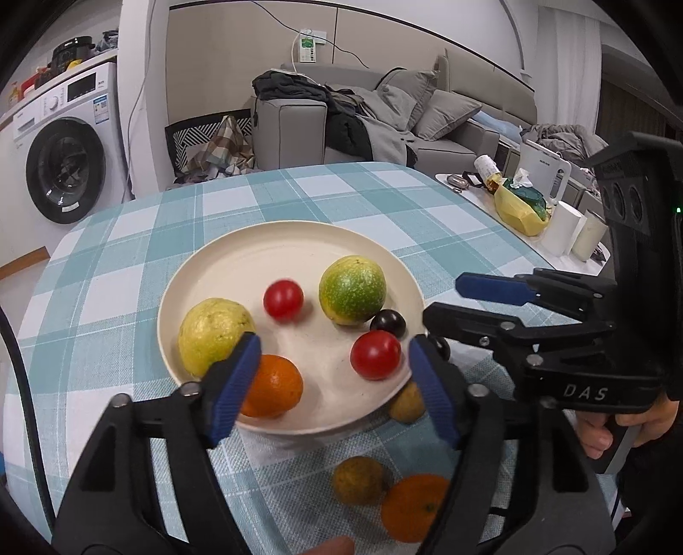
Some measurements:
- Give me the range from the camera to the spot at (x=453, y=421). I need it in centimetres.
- 6.1 centimeters.
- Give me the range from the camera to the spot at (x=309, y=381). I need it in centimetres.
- 15.5 centimeters.
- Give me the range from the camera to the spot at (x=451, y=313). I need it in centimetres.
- 12.4 centimeters.
